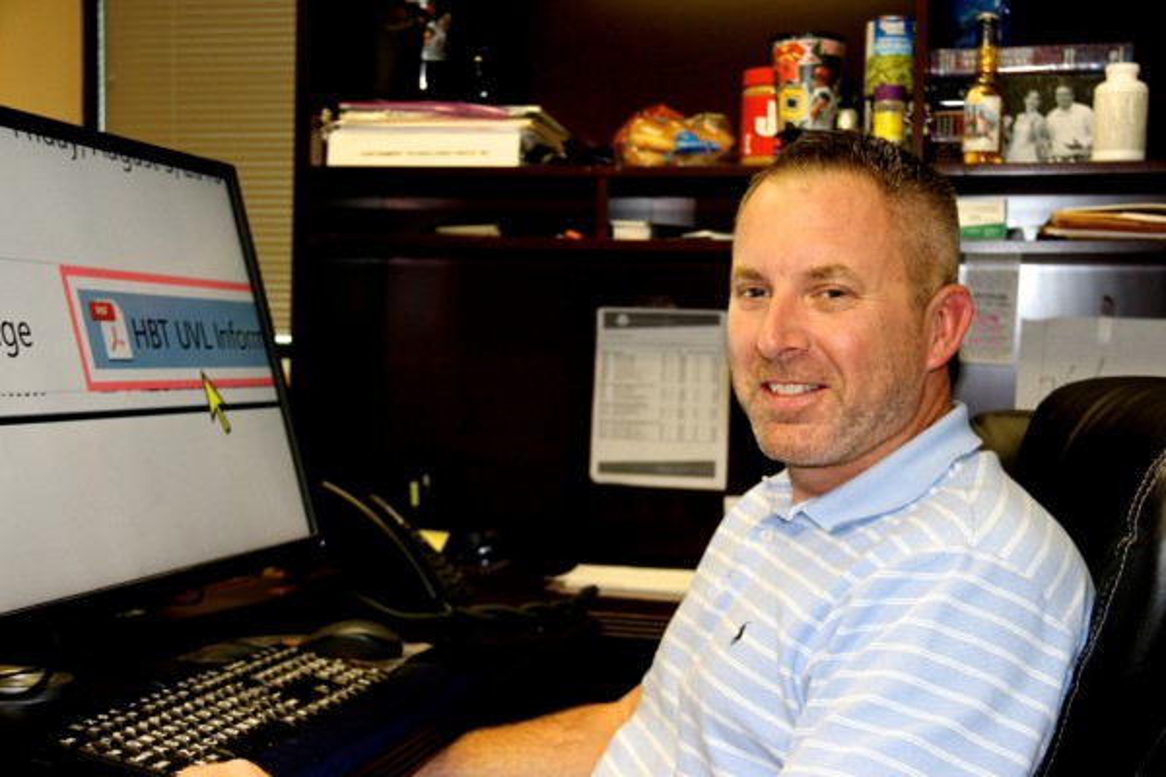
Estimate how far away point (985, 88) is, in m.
2.109
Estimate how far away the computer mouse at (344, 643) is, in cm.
146.6
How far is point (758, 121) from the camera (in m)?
2.238
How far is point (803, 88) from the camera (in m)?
2.182
